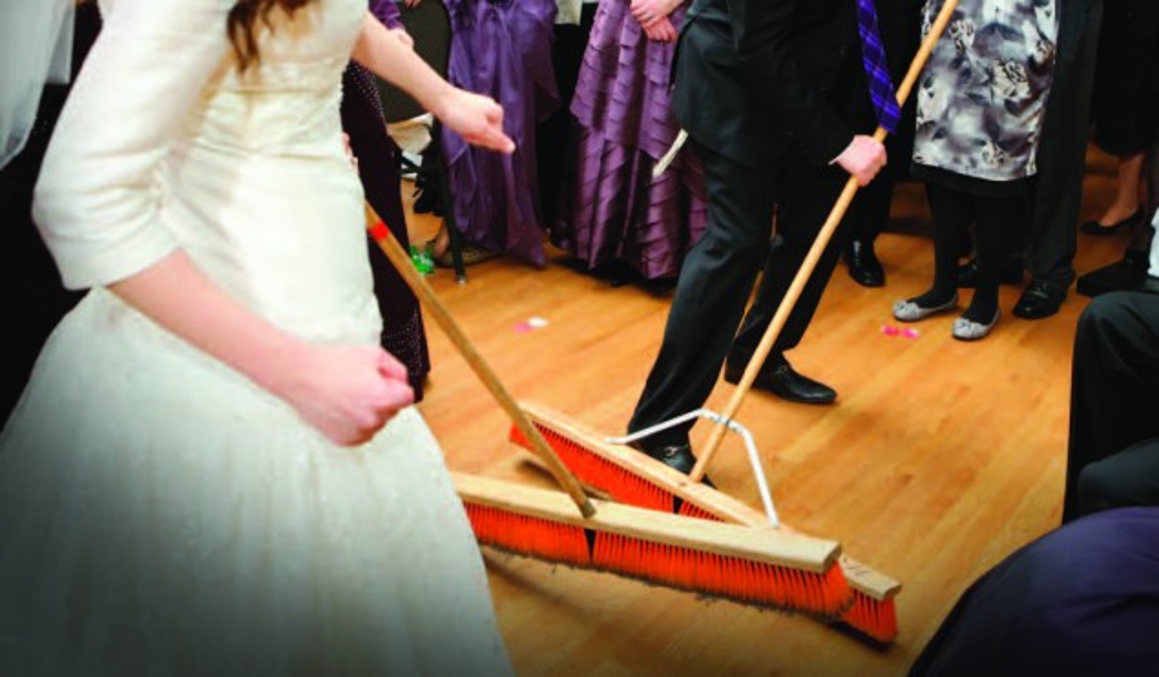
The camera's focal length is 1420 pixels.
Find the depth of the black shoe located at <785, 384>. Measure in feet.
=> about 11.5 feet
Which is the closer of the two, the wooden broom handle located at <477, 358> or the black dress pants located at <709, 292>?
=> the wooden broom handle
